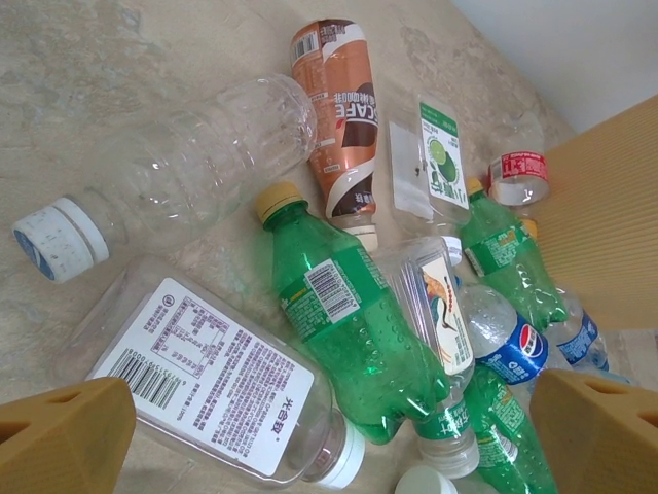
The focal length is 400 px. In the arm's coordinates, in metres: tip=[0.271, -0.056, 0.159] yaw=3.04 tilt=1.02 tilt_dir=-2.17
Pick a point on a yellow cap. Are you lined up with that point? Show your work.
Yellow cap: pixel (280, 195)
Spot straight below the gripper: (177, 397)
Error right in the image ≈ 0.049 m
Error up in the image ≈ 0.119 m
Image right, in the arm's axes = (cos(yaw), sin(yaw)) = (cos(3.04), sin(3.04)) = (-0.995, 0.101)
Image up, in the arm's axes = (-sin(yaw), cos(yaw)) = (-0.101, -0.995)
Move = error right × image right + error up × image up = 0.049 × (-0.995, 0.101) + 0.119 × (-0.101, -0.995) = (-0.061, -0.113) m
New position = tip + move = (0.271, -0.056) + (-0.061, -0.113) = (0.210, -0.169) m
Length of the move = √((-0.061)² + (-0.113)²) = 0.128 m
Lined up (within 0.02 m)? 0.128 ≥ 0.02, so no
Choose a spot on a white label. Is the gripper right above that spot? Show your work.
White label: pixel (204, 378)
Spot straight below the gripper: (177, 397)
Error right in the image ≈ 0.010 m
Error up in the image ≈ 0.008 m
Image right, in the arm's axes = (cos(yaw), sin(yaw)) = (cos(3.04), sin(3.04)) = (-0.995, 0.101)
Image up, in the arm's axes = (-sin(yaw), cos(yaw)) = (-0.101, -0.995)
Move = error right × image right + error up × image up = 0.010 × (-0.995, 0.101) + 0.008 × (-0.101, -0.995) = (-0.011, -0.007) m
New position = tip + move = (0.271, -0.056) + (-0.011, -0.007) = (0.260, -0.063) m
Length of the move = √((-0.011)² + (-0.007)²) = 0.013 m
Lined up (within 0.02 m)? 0.013 < 0.02, so yes
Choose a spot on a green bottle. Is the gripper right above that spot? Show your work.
Green bottle: pixel (343, 311)
Spot straight below the gripper: (177, 397)
Error right in the image ≈ 0.074 m
Error up in the image ≈ 0.044 m
Image right, in the arm's axes = (cos(yaw), sin(yaw)) = (cos(3.04), sin(3.04)) = (-0.995, 0.101)
Image up, in the arm's axes = (-sin(yaw), cos(yaw)) = (-0.101, -0.995)
Move = error right × image right + error up × image up = 0.074 × (-0.995, 0.101) + 0.044 × (-0.101, -0.995) = (-0.078, -0.036) m
New position = tip + move = (0.271, -0.056) + (-0.078, -0.036) = (0.193, -0.092) m
Length of the move = √((-0.078)² + (-0.036)²) = 0.086 m
Lined up (within 0.02 m)? 0.086 ≥ 0.02, so no
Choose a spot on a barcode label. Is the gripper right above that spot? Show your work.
Barcode label: pixel (325, 280)
Spot straight below the gripper: (177, 397)
Error right in the image ≈ 0.064 m
Error up in the image ≈ 0.060 m
Image right, in the arm's axes = (cos(yaw), sin(yaw)) = (cos(3.04), sin(3.04)) = (-0.995, 0.101)
Image up, in the arm's axes = (-sin(yaw), cos(yaw)) = (-0.101, -0.995)
Move = error right × image right + error up × image up = 0.064 × (-0.995, 0.101) + 0.060 × (-0.101, -0.995) = (-0.070, -0.053) m
New position = tip + move = (0.271, -0.056) + (-0.070, -0.053) = (0.201, -0.109) m
Length of the move = √((-0.070)² + (-0.053)²) = 0.088 m
Lined up (within 0.02 m)? 0.088 ≥ 0.02, so no
